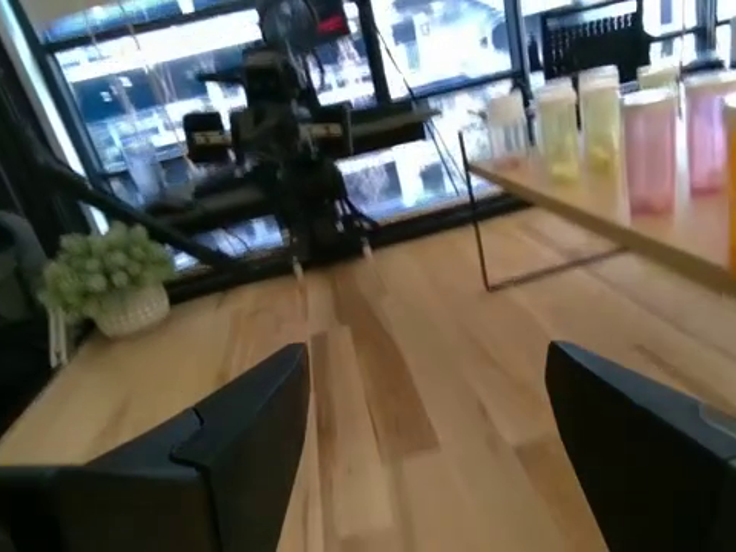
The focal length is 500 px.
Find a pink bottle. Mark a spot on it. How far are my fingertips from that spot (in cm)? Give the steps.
Where the fingertips would meet: at (437, 363), depth ≈ 10.9 cm
Pink bottle: at (707, 86), depth ≈ 25.5 cm
Ahead = object depth − fingertip depth = 25.5 − 10.9 = 14.6 cm
Right of the fingertips ≈ 15.4 cm
Down from the fingertips ≈ -11.8 cm
Total distance = √(ahead² + right² + down²) = √(14.6² + 15.4² + (-11.8)²) = 24.3 cm
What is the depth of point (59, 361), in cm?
63.6
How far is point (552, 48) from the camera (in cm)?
246.9
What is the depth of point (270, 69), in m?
0.56
